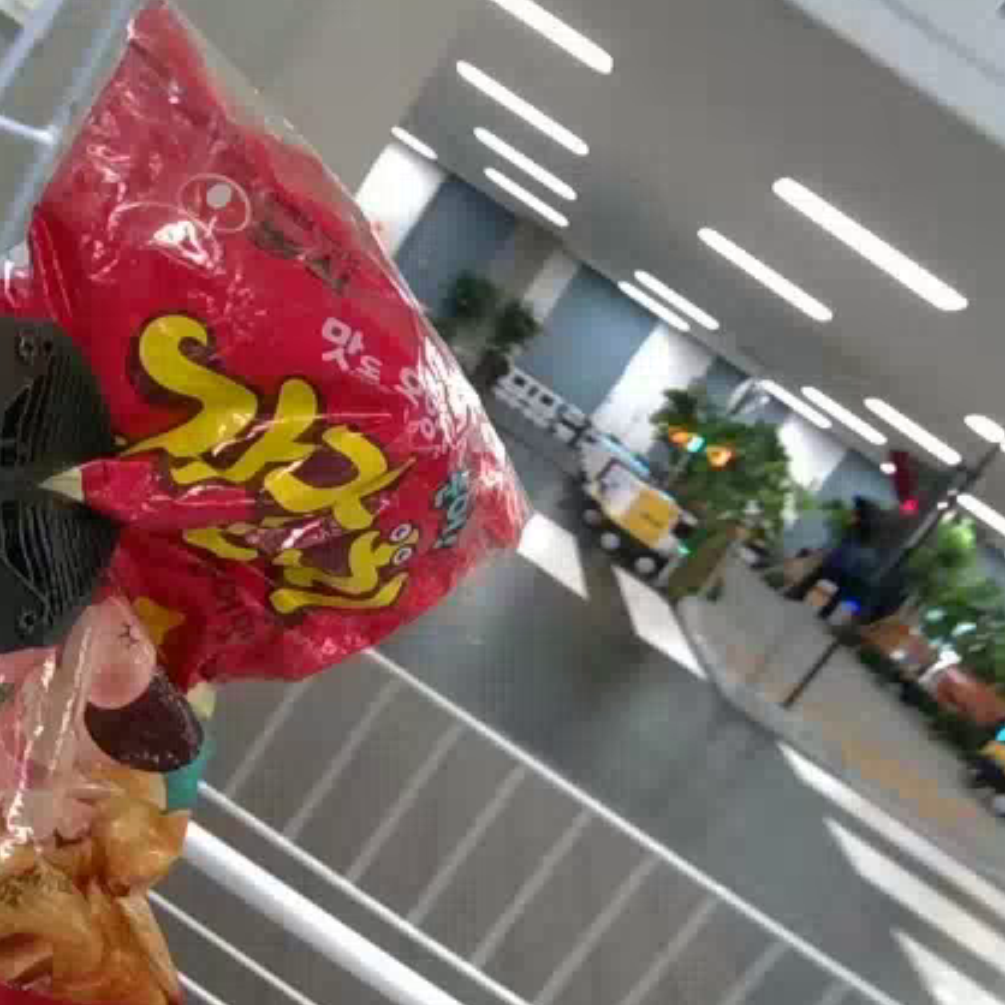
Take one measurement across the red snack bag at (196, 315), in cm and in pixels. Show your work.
Actual span ≈ 14.4 cm
Opposite edges: (85, 123), (381, 635)
Apparent span = √((381 - 85)² + (635 - 123)²) = 591 px
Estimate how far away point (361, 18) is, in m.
1.47
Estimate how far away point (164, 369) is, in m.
0.20
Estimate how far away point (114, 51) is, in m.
1.24
